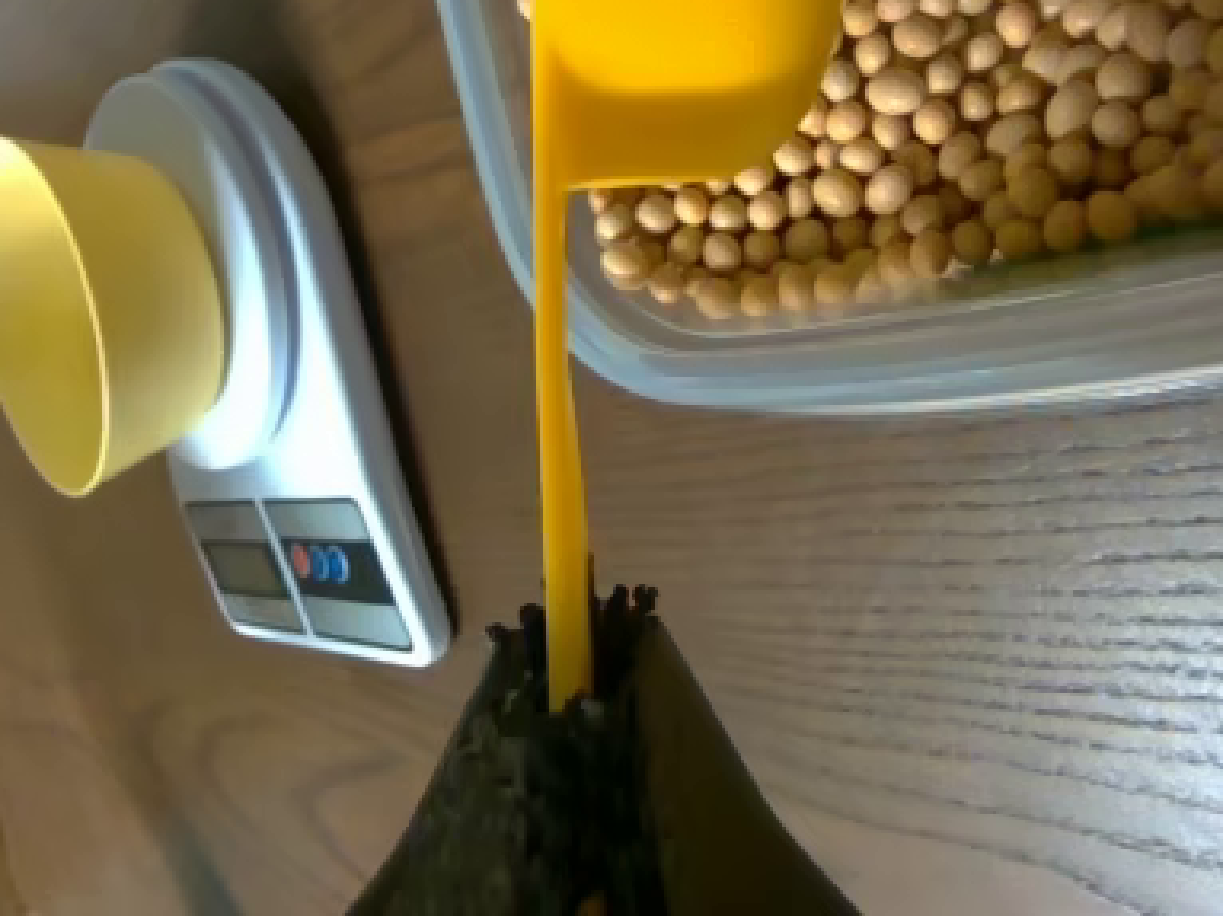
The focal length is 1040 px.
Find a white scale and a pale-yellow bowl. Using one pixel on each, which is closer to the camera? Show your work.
White scale: pixel (288, 480), depth ≈ 35.9 cm
Pale-yellow bowl: pixel (91, 272), depth ≈ 29.4 cm
Comparison: 29.4 < 35.9
Closer to the camera: pale-yellow bowl
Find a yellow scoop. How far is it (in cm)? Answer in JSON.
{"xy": [672, 75], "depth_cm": 10.3}
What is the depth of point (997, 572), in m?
0.203
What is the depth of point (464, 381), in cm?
31.4
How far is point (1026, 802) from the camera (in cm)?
20.7
